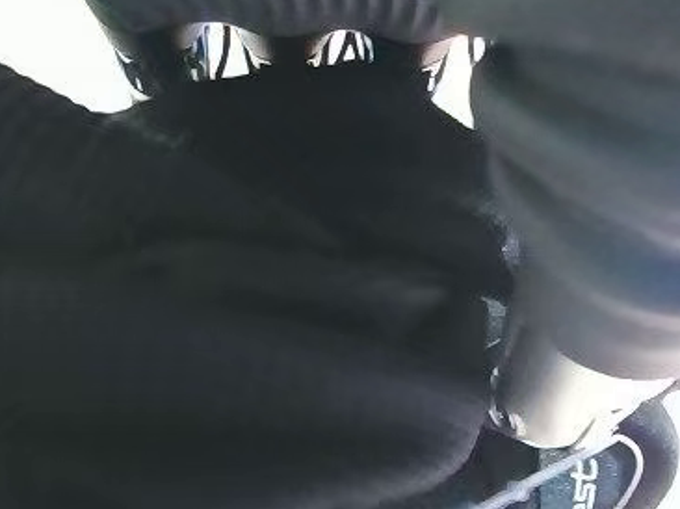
Tell me the distance from the viewpoint to point 112,171. (Unit: m)
0.085 m
what is distance of point 569,214 to the camera
(Unit: m)
0.074 m
distance from camera to point 662,25, in m?
0.052 m
the depth at point 444,10, in m?
0.075 m
What's the spatial distance between point 444,10 and point 604,309, in m?
0.044 m
What's the distance to point 604,309 from the camera position, in m?
0.081 m
Along the viewing direction, how far away is point 374,17, in m?
0.091 m
